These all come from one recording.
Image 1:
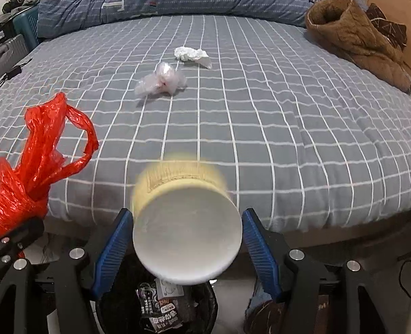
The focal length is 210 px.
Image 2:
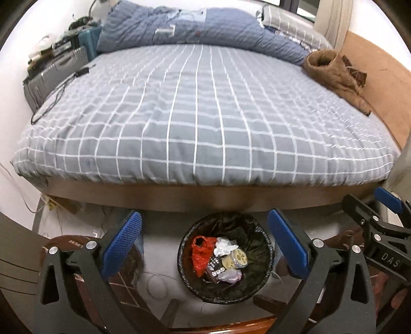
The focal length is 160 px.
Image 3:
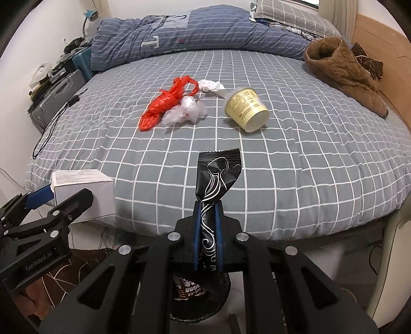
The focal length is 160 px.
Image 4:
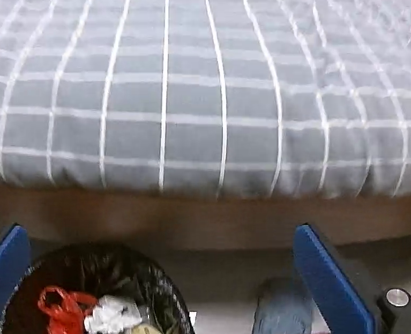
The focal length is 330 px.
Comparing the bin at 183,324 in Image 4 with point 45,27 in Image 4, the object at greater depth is the bin at 183,324 in Image 4.
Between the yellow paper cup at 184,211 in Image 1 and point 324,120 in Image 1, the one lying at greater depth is point 324,120 in Image 1.
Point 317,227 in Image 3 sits 22.8 cm from the camera.
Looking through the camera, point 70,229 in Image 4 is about 40.9 cm away.
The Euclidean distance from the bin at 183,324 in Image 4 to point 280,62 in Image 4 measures 34.2 cm.
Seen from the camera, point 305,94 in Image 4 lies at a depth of 29.1 cm.
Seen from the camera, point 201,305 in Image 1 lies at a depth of 46.9 cm.
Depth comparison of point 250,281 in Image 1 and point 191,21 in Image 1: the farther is point 191,21 in Image 1.
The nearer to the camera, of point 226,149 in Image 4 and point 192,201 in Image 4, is point 226,149 in Image 4.
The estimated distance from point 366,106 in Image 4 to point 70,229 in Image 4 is 38.4 cm.
